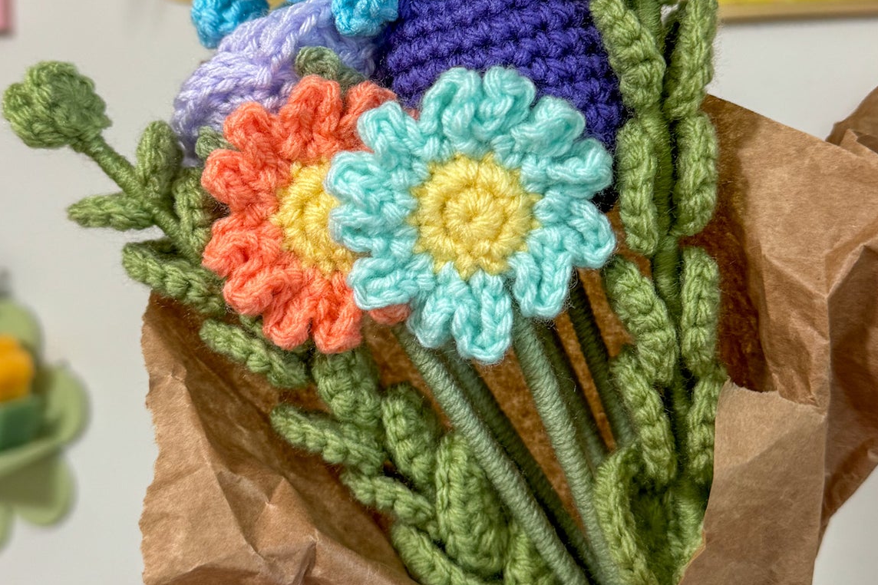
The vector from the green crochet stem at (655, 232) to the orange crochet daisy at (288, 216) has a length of 4 in.
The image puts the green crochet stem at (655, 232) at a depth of 13 in.
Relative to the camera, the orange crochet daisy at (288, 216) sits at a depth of 13 in.
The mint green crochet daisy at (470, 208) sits 13 in from the camera.
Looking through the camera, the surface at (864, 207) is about 13 in away.
